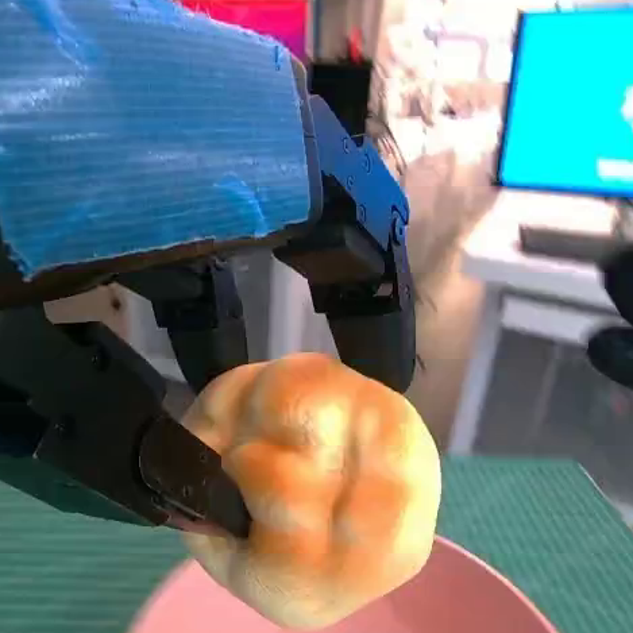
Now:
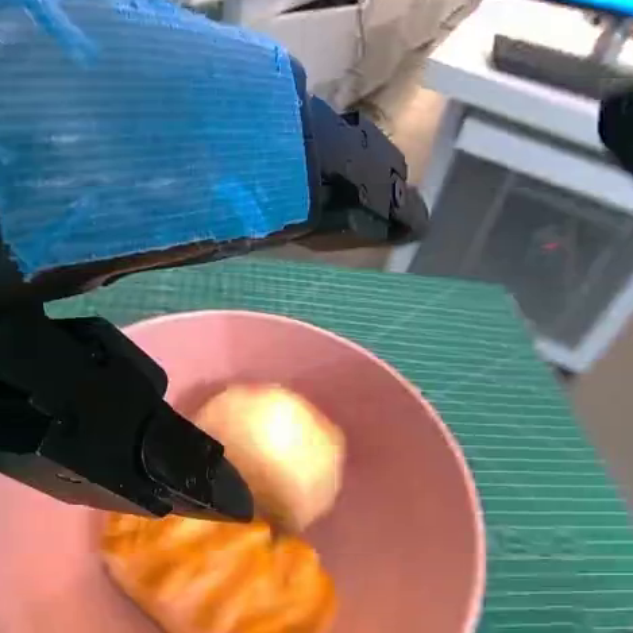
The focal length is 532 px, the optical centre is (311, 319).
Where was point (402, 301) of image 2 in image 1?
[475, 484]
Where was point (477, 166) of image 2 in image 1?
[523, 342]
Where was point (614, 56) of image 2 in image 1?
[632, 229]
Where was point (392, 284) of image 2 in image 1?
[462, 466]
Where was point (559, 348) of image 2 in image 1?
out of view
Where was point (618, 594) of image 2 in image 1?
out of view
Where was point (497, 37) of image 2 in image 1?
[521, 225]
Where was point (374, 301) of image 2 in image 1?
[447, 486]
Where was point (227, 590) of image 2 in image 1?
out of view
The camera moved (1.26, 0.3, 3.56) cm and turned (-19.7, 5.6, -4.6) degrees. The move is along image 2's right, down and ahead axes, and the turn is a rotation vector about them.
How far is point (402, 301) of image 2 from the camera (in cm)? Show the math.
Match in image 1: (475, 484)
Lens distortion: small
Without the rotation = (475, 484) rotated by (19.7, -5.6, 4.6) degrees = (407, 304)
Disparity in x = 407 - 402 = 5 px, too small to triangulate
Depth: about 48.6 cm
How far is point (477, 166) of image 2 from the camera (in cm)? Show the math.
Match in image 1: (523, 342)
Lens distortion: small
Without the rotation = (523, 342) rotated by (19.7, -5.6, 4.6) degrees = (476, 172)
Disparity in y = 172 - 166 = 6 px, too small to triangulate
Depth: about 116.2 cm
